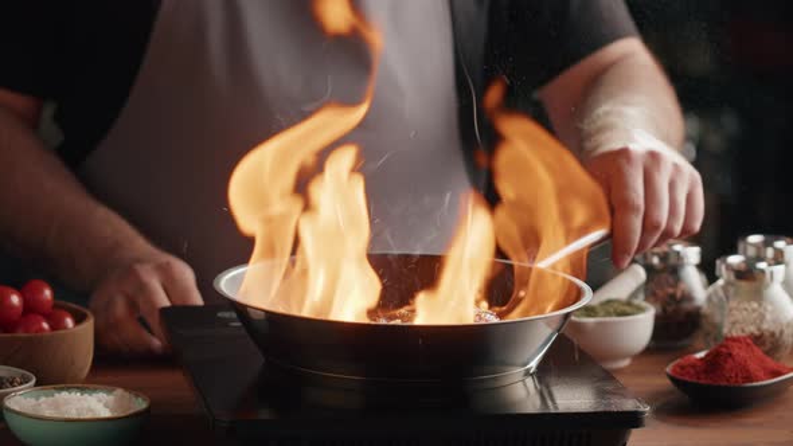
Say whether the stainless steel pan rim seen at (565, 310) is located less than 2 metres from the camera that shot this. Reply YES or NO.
YES.
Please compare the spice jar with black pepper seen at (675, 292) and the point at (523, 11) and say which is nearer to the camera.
The spice jar with black pepper seen at (675, 292).
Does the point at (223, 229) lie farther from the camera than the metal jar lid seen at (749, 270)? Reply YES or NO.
YES.
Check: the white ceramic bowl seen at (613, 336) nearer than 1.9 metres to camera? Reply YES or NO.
YES.
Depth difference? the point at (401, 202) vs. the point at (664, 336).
0.21 metres.
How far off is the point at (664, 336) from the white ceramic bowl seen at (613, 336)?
0.10 metres.
